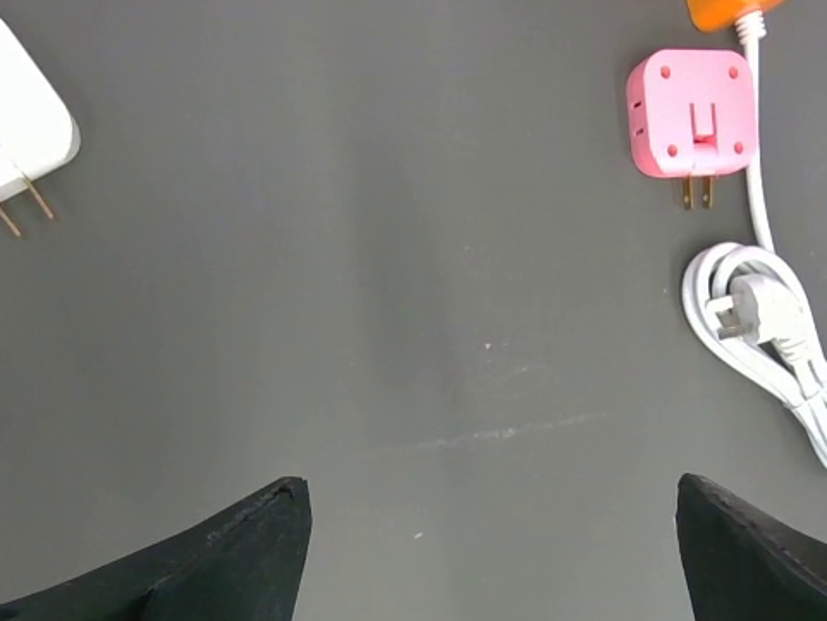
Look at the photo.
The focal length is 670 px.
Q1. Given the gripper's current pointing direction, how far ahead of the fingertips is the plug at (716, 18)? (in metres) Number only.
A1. 0.277

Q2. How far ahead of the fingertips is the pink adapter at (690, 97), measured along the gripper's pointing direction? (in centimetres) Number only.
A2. 23.8

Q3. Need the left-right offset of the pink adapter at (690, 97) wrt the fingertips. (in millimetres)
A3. right: 94

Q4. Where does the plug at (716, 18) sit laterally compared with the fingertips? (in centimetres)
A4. right: 10.9

